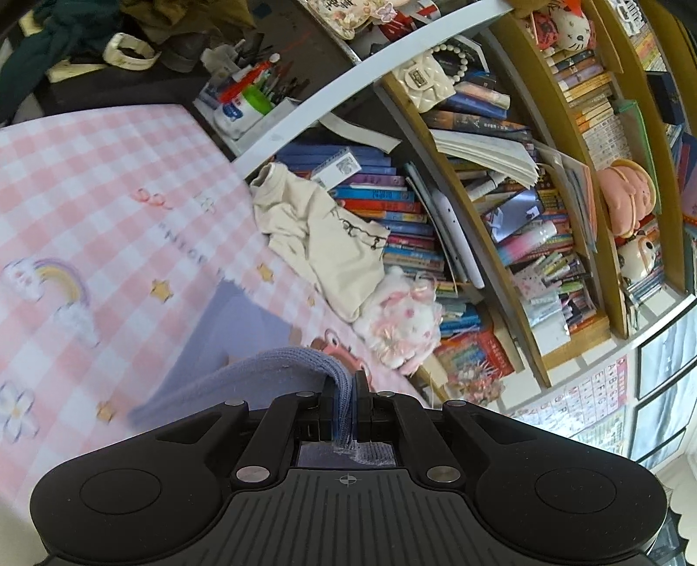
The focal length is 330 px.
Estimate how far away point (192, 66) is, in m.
0.40
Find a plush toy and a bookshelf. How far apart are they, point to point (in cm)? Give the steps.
Plush toy: at (400, 321), depth: about 61.7 cm
Bookshelf: at (500, 195), depth: about 61.1 cm
Offset across the image: about 34.4 cm
Depth offset = 61.7 - 61.1 = 0.6 cm
Total distance = sqrt(offset across the image^2 + depth offset^2) = sqrt(34.4^2 + 0.6^2) = 34.4 cm
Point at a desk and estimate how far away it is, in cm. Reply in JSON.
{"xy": [87, 183], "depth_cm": 23.7}
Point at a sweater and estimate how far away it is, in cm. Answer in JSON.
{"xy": [244, 331], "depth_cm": 34.2}
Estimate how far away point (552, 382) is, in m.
0.80
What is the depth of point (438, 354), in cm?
81.1
